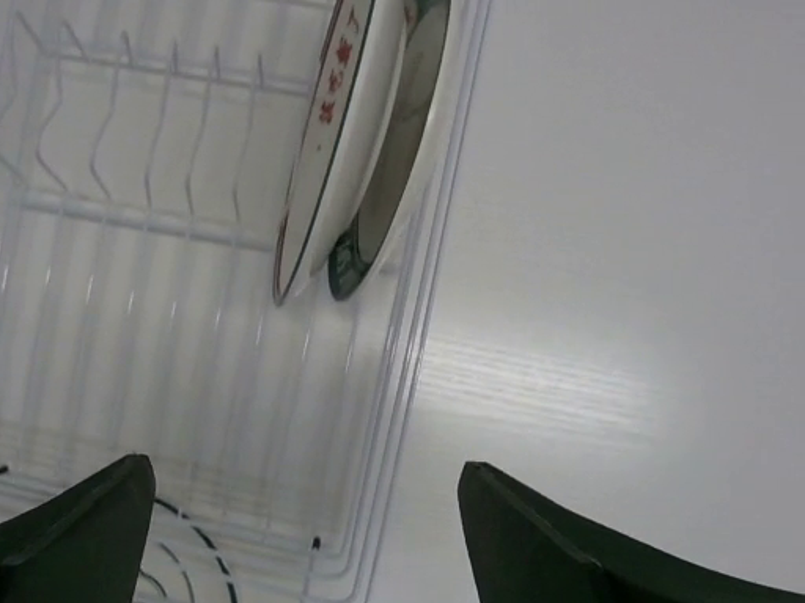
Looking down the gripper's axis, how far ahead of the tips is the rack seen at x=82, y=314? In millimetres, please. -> 245 millimetres
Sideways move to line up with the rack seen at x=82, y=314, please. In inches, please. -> Left: 6.2 inches
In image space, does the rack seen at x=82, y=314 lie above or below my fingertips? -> Above
